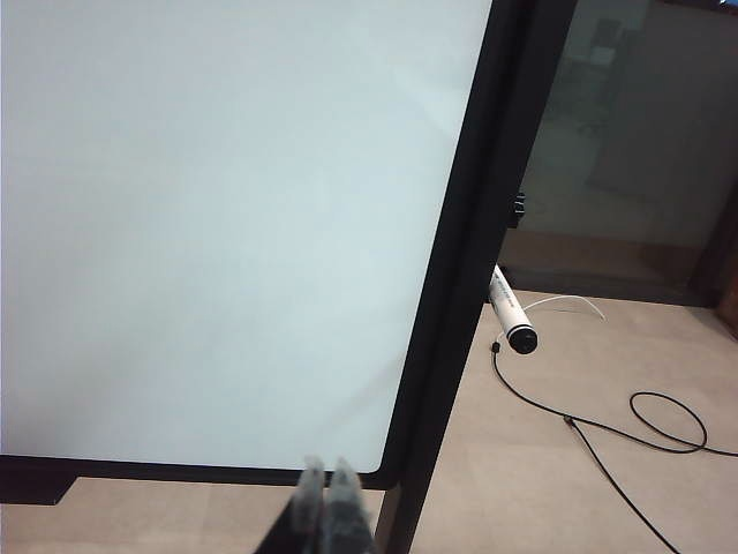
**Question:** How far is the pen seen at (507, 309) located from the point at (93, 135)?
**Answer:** approx. 0.239 meters

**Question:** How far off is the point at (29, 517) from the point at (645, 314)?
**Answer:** approx. 2.308 meters

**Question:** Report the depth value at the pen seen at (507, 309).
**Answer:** approx. 0.296 meters

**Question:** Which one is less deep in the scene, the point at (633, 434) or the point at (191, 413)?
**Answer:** the point at (191, 413)

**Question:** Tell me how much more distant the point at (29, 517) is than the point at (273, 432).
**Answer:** approx. 0.611 meters

